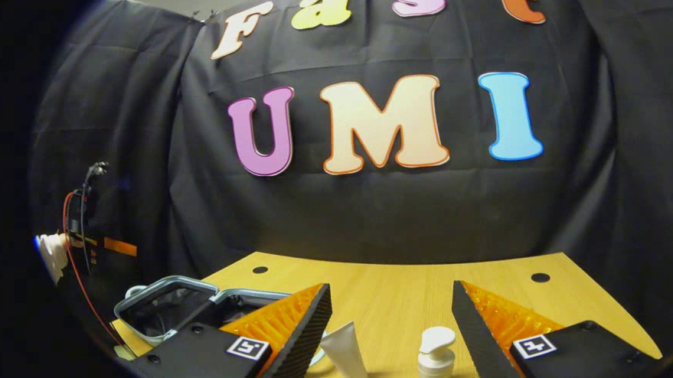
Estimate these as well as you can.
camera-to-pixel (374, 25) distance:
70.3 cm
pixel (289, 62) distance from viewpoint:
78.2 cm
camera depth of pixel (394, 343):
38.3 cm
distance camera to pixel (535, 83):
49.6 cm
Euclidean distance pixel (535, 83) to pixel (374, 25):
60.9 cm
pixel (512, 250) ↔ pixel (394, 343) distance:
48.7 cm
distance camera to pixel (543, 53):
46.5 cm
